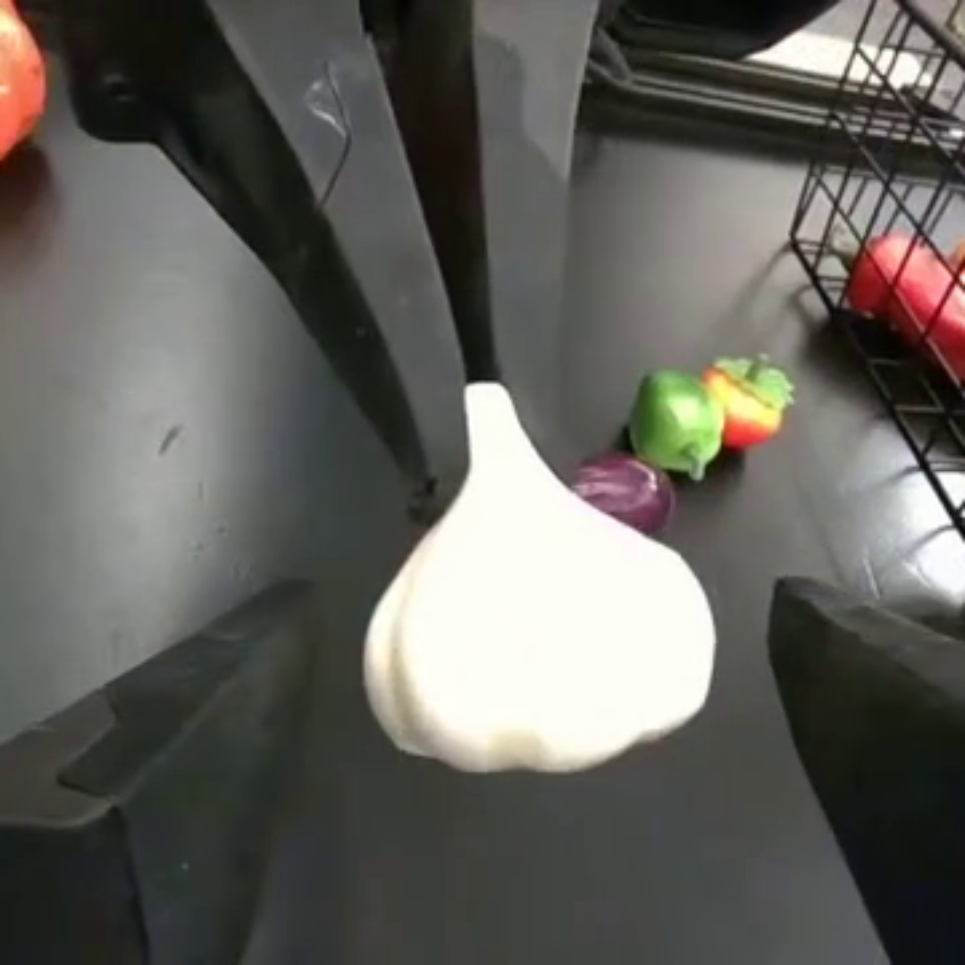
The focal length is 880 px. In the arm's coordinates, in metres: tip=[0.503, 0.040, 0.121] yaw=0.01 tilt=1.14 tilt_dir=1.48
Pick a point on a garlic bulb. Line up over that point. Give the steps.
Garlic bulb: pixel (542, 631)
Where the gripper would land: (569, 625)
Gap right in the picture ≈ -0.007 m
Gap up in the picture ≈ -0.011 m
Picture right, in the arm's axes = (cos(yaw), sin(yaw)) = (cos(0.01), sin(0.01)) = (1.000, 0.010)
Picture up, in the arm's axes = (-sin(yaw), cos(yaw)) = (-0.010, 1.000)
Move = gap right × picture right + gap up × picture up = -0.007 × (1.000, 0.010) + (-0.011) × (-0.010, 1.000) = (-0.007, -0.011) m
Goal = tip + move = (0.503, 0.040) + (-0.007, -0.011) = (0.496, 0.029) m
Length of the move = √((-0.007)² + (-0.011)²) = 0.013 m
Lined up before the move (within 0.02 m)? 0.013 < 0.02, so yes
